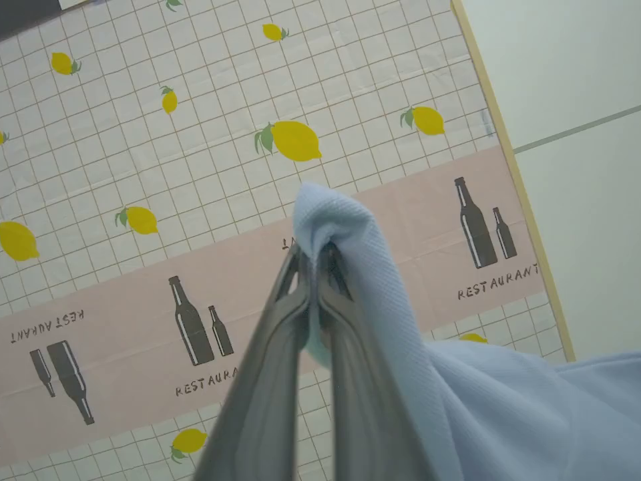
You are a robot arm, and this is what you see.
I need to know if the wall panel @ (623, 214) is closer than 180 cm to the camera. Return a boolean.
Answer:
true
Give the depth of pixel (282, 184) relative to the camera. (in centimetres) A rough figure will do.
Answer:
62 cm
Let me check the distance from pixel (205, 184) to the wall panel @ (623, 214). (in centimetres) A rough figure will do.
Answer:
104 cm
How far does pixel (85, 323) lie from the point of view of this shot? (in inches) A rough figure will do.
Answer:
24 in
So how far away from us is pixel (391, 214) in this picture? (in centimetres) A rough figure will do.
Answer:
64 cm
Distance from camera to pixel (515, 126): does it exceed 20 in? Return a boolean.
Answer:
true
